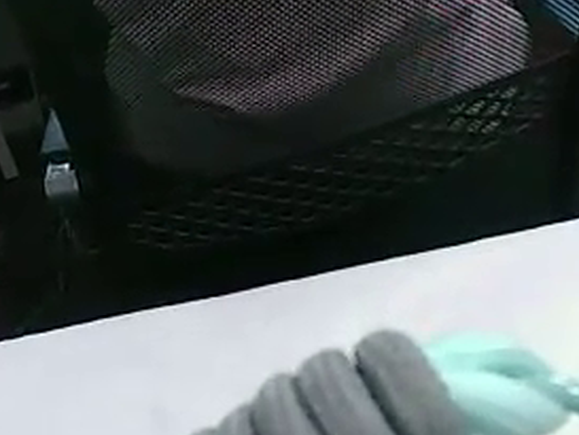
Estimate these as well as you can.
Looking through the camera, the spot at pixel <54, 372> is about 0.504 meters away.
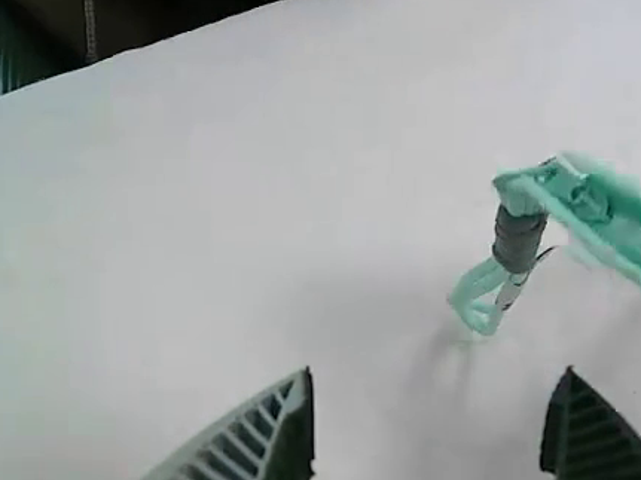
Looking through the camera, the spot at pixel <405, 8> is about 0.490 meters away.
